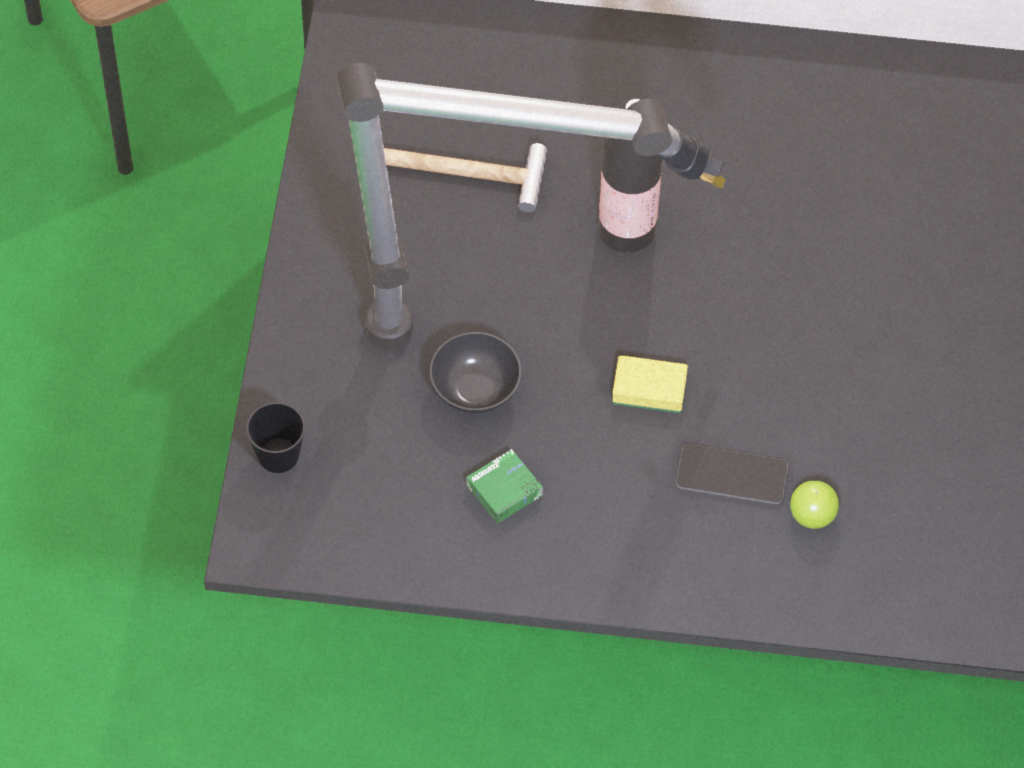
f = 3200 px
Of the cup at 276,435 and the point at 198,208, the camera is farther from the point at 198,208.
The distance between the lens and the point at 477,162 is 16 ft.
The z-distance from the camera to the bottle at 628,195 is 15 ft.
From the sponge at 649,384 to the cup at 276,435 it is 2 ft.
Along the camera's viewing axis, the box at 504,486 is 15 ft out.
The segment joining the point at 477,162 and the bottle at 628,195 has a length of 1 ft.
The camera is separated from the sponge at 649,384 by 15 ft.
The point at 440,362 is at a depth of 15 ft.
